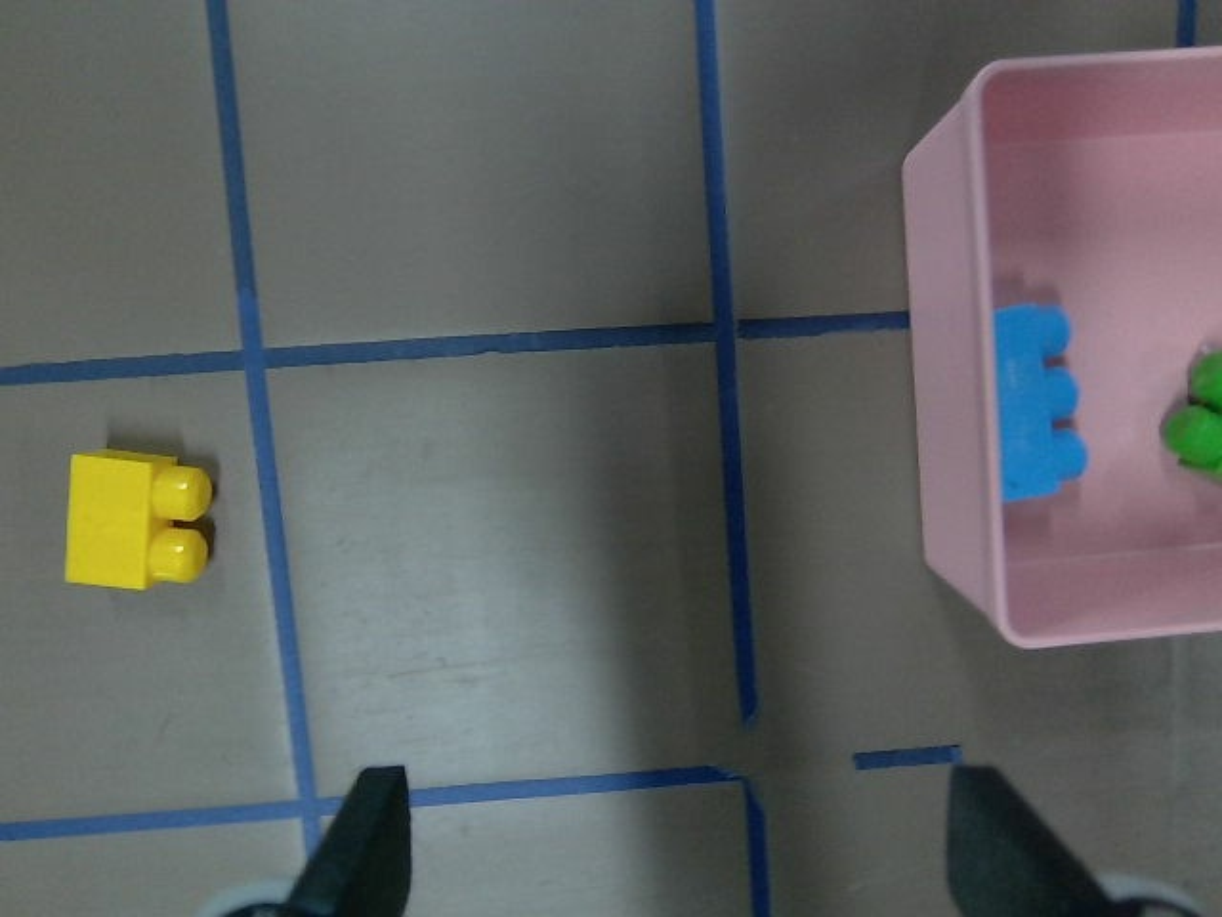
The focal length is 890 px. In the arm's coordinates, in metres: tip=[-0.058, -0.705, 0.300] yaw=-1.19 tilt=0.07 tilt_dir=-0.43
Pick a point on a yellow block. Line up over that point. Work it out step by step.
Yellow block: at (128, 497)
Where the gripper would land: (614, 534)
Offset right in the image ≈ -0.233 m
Offset up in the image ≈ 0.028 m
Image right, in the arm's axes = (cos(yaw), sin(yaw)) = (cos(-1.19), sin(-1.19)) = (0.372, -0.928)
Image up, in the arm's axes = (-sin(yaw), cos(yaw)) = (0.928, 0.372)
Move = offset right * image right + offset up * image up = -0.233 * (0.372, -0.928) + 0.028 * (0.928, 0.372) = (-0.061, 0.227) m
Target = tip + move = (-0.058, -0.705) + (-0.061, 0.227) = (-0.119, -0.478) m
Distance to move = sqrt((-0.061)^2 + 0.227^2) = 0.235 m
Lined up to begin with (within 0.02 m)? 0.235 >= 0.02, so no
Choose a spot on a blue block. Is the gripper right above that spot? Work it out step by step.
Blue block: at (1037, 392)
Where the gripper would land: (614, 534)
Offset right in the image ≈ 0.206 m
Offset up in the image ≈ 0.071 m
Image right, in the arm's axes = (cos(yaw), sin(yaw)) = (cos(-1.19), sin(-1.19)) = (0.372, -0.928)
Image up, in the arm's axes = (-sin(yaw), cos(yaw)) = (0.928, 0.372)
Move = offset right * image right + offset up * image up = 0.206 * (0.372, -0.928) + 0.071 * (0.928, 0.372) = (0.143, -0.165) m
Target = tip + move = (-0.058, -0.705) + (0.143, -0.165) = (0.085, -0.870) m
Distance to move = sqrt(0.143^2 + (-0.165)^2) = 0.218 m
Lined up (within 0.02 m)? 0.218 >= 0.02, so no
